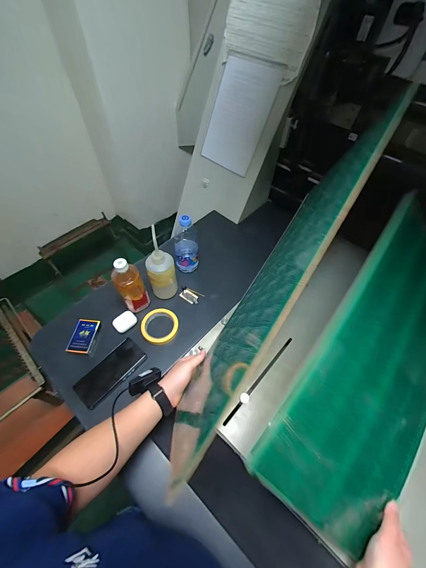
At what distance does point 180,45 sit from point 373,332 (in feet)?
5.53

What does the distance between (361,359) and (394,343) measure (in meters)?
0.10

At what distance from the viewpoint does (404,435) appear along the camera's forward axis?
456 millimetres

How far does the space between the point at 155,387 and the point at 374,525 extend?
43.8 cm

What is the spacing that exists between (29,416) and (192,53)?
5.533 feet

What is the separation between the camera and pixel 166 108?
1.48 m

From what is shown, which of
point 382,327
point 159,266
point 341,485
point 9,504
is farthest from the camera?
point 159,266

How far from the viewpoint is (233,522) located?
481 mm

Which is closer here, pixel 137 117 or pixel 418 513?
pixel 418 513

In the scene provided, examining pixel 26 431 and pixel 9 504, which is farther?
pixel 26 431

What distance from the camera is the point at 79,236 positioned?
1.37 m

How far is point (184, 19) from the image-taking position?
123.9cm

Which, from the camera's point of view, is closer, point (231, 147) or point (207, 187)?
point (231, 147)

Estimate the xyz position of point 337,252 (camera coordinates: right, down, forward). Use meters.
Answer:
(0.411, -0.103, 0.814)

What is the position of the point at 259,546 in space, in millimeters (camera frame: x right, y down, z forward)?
(87, 494, 466)

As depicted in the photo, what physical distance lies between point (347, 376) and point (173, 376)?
319mm

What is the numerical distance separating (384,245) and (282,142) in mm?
536

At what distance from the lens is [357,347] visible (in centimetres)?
41.2

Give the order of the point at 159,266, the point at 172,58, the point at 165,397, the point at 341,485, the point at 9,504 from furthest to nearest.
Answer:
the point at 172,58 > the point at 159,266 > the point at 165,397 > the point at 341,485 > the point at 9,504

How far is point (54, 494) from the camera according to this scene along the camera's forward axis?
0.31 m

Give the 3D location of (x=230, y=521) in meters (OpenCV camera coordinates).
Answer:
(0.034, 0.462, 0.481)

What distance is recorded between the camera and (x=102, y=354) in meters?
0.64

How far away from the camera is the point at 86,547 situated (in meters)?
0.23
